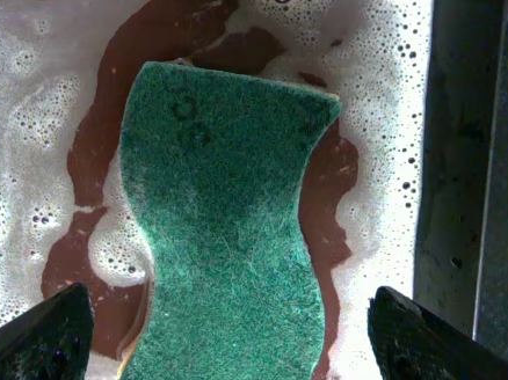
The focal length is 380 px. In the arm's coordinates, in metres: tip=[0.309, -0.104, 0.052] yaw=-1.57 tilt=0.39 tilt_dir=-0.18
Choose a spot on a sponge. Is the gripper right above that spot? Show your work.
Sponge: at (229, 218)
Going straight down, the gripper lands at: (223, 266)
Offset right in the picture: about 0.001 m
Offset up in the picture: about 0.017 m
Picture right, in the arm's axes = (cos(yaw), sin(yaw)) = (cos(-1.57), sin(-1.57)) = (0.001, -1.000)
Picture up, in the arm's axes = (-sin(yaw), cos(yaw)) = (1.000, 0.001)
Move = offset right * picture right + offset up * picture up = 0.001 * (0.001, -1.000) + 0.017 * (1.000, 0.001) = (0.017, -0.001) m
New position = tip + move = (0.309, -0.104) + (0.017, -0.001) = (0.326, -0.105) m
Distance to move = sqrt(0.017^2 + (-0.001)^2) = 0.017 m
Lined up (within 0.02 m)? 0.017 < 0.02, so yes
